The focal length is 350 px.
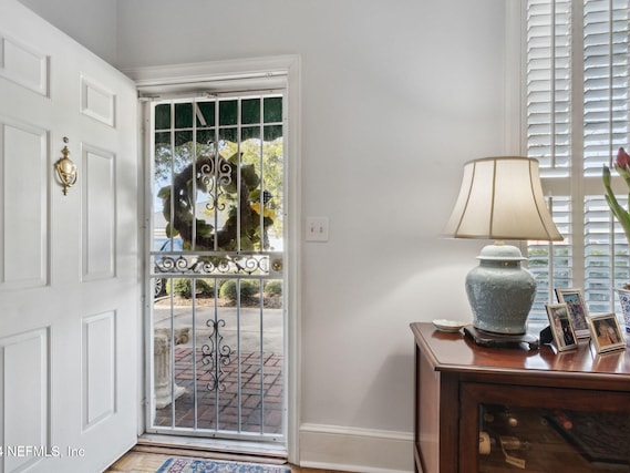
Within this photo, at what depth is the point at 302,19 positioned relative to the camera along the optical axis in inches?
65.3

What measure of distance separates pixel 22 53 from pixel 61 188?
477 millimetres

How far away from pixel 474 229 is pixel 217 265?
126 cm

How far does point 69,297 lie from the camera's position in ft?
4.62

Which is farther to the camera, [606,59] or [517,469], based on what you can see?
[606,59]

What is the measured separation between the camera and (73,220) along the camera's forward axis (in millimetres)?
1425

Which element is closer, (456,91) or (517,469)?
(517,469)

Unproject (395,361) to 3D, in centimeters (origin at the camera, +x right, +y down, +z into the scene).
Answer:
(37, 57, 159)

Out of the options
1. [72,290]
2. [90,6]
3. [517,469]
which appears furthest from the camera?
[90,6]

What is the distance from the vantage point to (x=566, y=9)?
4.93ft

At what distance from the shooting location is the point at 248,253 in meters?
1.80

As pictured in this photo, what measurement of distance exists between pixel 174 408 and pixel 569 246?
210cm

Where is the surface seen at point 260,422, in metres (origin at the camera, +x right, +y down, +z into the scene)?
(-0.28, 0.97, 1.82)

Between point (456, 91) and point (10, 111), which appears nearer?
point (10, 111)

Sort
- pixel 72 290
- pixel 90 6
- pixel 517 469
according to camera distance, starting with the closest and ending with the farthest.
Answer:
pixel 517 469
pixel 72 290
pixel 90 6

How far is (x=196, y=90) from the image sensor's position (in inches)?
72.4

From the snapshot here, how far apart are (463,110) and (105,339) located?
6.35 feet

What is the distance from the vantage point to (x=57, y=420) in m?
1.35

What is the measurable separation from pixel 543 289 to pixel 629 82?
0.94m

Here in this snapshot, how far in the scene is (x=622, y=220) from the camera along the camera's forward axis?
4.28 ft

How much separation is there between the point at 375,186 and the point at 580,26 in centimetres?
110

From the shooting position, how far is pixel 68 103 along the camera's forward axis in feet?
4.60

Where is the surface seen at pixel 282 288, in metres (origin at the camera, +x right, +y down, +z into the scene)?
(-0.16, 0.27, 1.78)
